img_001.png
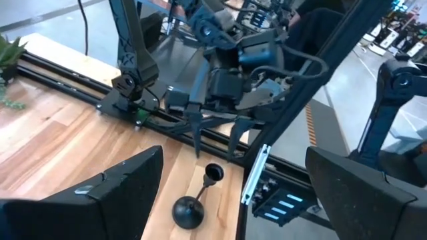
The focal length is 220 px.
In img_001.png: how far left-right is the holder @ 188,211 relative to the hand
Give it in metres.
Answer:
left by 0.065
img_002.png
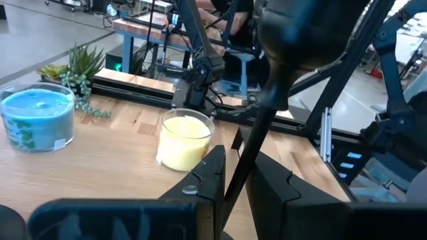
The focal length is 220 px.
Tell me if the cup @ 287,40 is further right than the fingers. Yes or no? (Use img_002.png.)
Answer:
Yes.
